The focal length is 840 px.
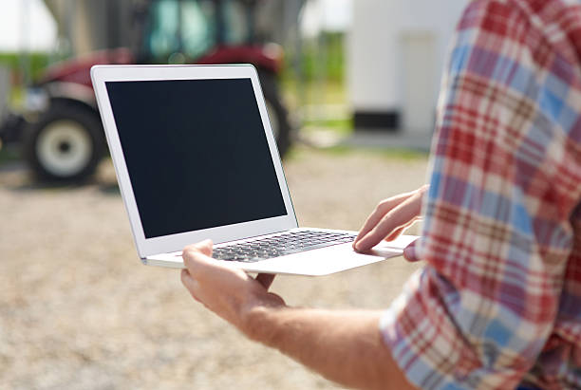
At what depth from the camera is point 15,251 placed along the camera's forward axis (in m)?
6.05

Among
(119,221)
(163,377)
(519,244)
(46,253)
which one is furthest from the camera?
(119,221)

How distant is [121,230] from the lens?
6.77 metres

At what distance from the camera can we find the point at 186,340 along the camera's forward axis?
13.2ft

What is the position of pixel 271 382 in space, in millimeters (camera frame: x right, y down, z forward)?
(-81, 786, 3523)

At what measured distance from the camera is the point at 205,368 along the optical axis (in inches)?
144

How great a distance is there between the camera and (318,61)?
17.4m

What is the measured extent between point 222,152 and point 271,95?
874 centimetres

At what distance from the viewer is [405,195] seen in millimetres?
1238

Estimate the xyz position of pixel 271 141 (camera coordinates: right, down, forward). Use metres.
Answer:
(-0.03, -0.09, 1.46)

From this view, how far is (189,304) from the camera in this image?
459cm

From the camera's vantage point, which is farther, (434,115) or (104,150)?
(434,115)

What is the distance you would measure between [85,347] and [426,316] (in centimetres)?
338

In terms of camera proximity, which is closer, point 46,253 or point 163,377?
point 163,377

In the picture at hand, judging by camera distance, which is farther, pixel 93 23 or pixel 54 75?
pixel 93 23

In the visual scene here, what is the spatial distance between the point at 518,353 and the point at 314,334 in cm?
22

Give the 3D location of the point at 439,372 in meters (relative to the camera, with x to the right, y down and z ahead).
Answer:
(0.15, 0.17, 0.82)

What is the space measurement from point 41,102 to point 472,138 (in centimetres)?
1009

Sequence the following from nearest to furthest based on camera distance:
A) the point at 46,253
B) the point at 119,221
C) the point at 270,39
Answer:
1. the point at 46,253
2. the point at 119,221
3. the point at 270,39

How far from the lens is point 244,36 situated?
11.1 meters

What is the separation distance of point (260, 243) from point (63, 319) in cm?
328

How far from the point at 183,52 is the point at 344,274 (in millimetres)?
5937

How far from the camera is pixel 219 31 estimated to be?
10.8 m
